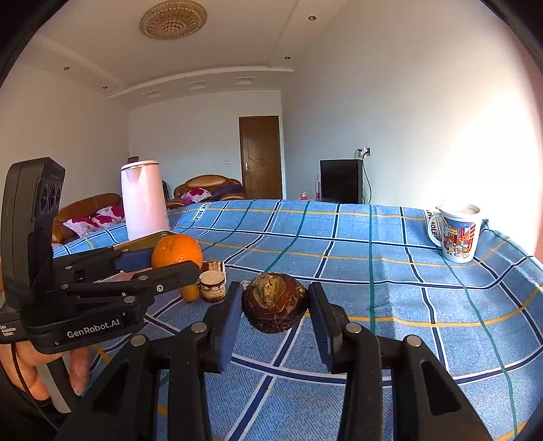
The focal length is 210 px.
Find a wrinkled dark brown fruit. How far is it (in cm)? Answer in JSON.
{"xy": [274, 299], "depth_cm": 10.6}
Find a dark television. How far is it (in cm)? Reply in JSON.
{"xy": [340, 175], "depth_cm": 179.7}
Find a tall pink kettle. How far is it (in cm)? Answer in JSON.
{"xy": [146, 215], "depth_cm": 48.4}
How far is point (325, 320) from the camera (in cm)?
8.2
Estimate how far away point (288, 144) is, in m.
4.009
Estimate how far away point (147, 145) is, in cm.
367.9
